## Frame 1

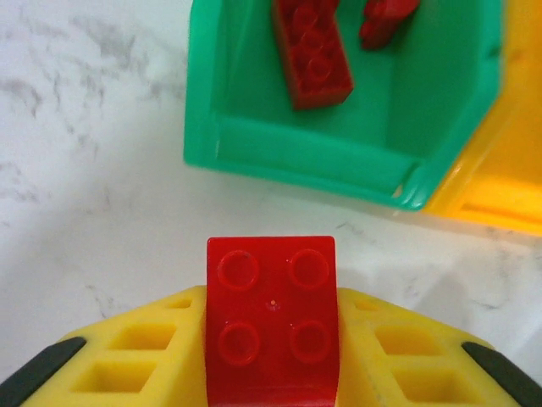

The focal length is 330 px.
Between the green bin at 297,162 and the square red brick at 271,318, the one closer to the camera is the square red brick.
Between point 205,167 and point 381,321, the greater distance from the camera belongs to point 205,167.
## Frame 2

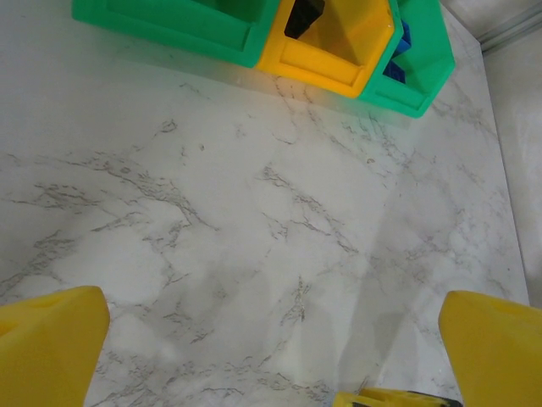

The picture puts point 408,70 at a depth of 395 millimeters.
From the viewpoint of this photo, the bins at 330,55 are 277 millimeters away.
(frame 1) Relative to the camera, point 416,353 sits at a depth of 71 millimeters.
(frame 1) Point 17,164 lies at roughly 172 millimeters from the camera.
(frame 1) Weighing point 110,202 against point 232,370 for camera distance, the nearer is point 232,370.
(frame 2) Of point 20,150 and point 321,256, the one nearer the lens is point 20,150.
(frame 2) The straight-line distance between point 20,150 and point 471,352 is 213 millimeters.
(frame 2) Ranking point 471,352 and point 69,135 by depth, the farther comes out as point 69,135.
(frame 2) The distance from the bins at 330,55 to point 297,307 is 208 millimeters.
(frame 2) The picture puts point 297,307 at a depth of 259 millimeters.
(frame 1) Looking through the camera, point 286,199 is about 189 millimeters away.
